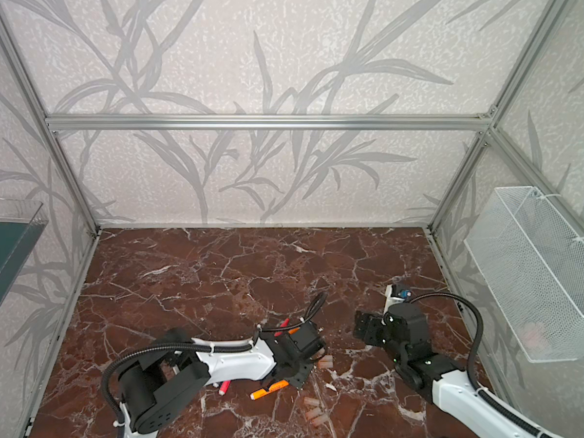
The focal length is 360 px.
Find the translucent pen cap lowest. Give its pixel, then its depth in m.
(315, 414), 0.839 m
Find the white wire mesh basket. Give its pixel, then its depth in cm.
(550, 308), 78.5 cm
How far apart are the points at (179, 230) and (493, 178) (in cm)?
95.5
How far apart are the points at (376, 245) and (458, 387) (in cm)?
67.8
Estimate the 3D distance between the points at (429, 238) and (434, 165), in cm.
26.1
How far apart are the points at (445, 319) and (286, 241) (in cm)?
52.2
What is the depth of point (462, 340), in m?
0.969
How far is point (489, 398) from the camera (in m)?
0.528
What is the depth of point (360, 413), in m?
0.847
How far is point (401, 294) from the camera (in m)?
0.760
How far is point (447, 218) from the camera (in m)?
1.212
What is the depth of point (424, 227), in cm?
126.3
